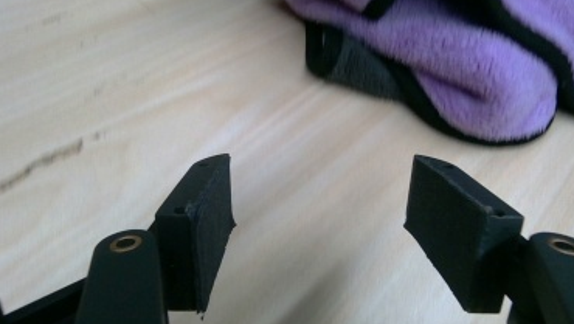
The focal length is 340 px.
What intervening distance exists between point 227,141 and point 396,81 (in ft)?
0.295

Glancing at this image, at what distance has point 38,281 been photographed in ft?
0.389

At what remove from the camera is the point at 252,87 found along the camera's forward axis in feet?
0.559

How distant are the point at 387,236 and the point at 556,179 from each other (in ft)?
0.314

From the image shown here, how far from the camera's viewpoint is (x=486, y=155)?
0.164m

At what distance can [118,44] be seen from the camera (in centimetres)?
17.6

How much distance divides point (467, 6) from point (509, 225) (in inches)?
5.15

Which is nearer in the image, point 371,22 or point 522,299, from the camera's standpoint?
point 522,299

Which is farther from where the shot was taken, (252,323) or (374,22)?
(374,22)

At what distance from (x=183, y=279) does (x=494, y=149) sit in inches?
6.35

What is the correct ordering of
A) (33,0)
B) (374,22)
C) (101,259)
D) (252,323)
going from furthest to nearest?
1. (33,0)
2. (374,22)
3. (252,323)
4. (101,259)

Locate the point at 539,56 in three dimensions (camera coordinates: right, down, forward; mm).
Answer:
(122, -51, 159)

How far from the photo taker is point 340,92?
0.175 meters

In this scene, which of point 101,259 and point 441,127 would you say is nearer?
point 101,259

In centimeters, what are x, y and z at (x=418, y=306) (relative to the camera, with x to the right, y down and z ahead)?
(5.0, 5.5, 12.7)

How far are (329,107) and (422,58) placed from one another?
0.161ft

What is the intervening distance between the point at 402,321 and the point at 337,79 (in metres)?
0.115

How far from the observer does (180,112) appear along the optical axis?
15.9 cm

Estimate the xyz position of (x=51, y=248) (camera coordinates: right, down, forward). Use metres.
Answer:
(-0.086, 0.032, 0.124)

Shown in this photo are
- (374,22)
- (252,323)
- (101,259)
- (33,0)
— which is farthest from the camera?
(33,0)

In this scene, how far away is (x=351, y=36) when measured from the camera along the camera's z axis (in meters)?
0.168

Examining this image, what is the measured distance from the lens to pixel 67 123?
0.492 feet

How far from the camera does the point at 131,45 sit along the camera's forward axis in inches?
6.93
